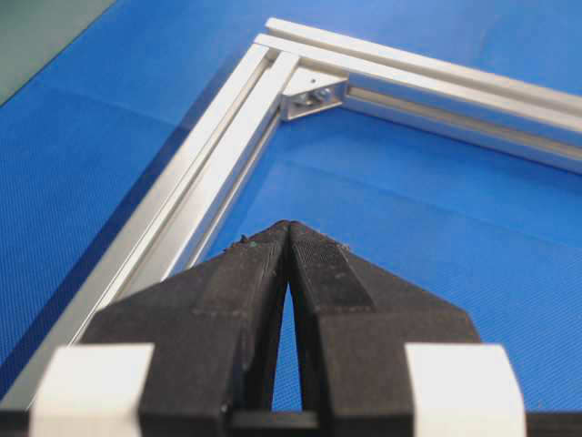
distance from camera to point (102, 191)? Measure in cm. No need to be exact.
29 centimetres

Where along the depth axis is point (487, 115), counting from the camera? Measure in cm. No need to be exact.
31 centimetres

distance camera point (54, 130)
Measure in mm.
312 millimetres

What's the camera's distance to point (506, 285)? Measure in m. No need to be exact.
0.26 metres

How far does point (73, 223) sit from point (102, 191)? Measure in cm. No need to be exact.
2 centimetres

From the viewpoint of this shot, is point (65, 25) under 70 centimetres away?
yes

